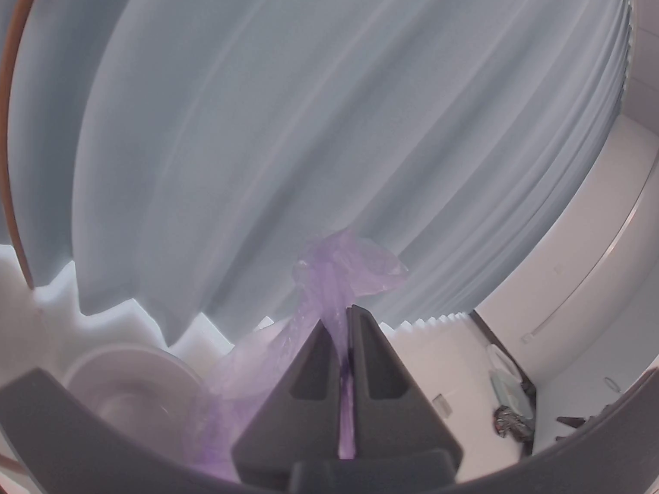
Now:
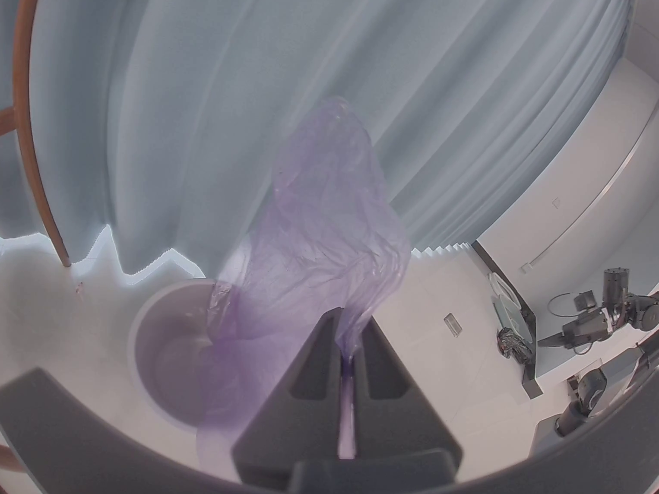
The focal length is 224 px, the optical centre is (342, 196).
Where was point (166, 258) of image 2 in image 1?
[127, 308]
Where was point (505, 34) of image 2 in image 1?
[503, 100]
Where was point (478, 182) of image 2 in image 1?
[474, 253]
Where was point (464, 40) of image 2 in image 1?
[458, 107]
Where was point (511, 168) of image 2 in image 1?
[511, 236]
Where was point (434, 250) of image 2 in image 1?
[426, 321]
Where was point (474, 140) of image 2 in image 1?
[469, 213]
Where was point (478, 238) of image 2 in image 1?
[476, 307]
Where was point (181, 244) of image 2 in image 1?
[142, 296]
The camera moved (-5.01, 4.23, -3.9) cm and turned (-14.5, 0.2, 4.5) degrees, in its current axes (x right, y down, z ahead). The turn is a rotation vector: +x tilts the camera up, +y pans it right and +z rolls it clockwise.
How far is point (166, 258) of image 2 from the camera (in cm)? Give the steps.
In image 1: (127, 308)
Lens distortion: too large to triangulate
Depth ≈ 45.7 cm
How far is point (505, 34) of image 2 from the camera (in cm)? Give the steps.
In image 1: (503, 100)
Lens distortion: too large to triangulate
Depth ≈ 37.9 cm
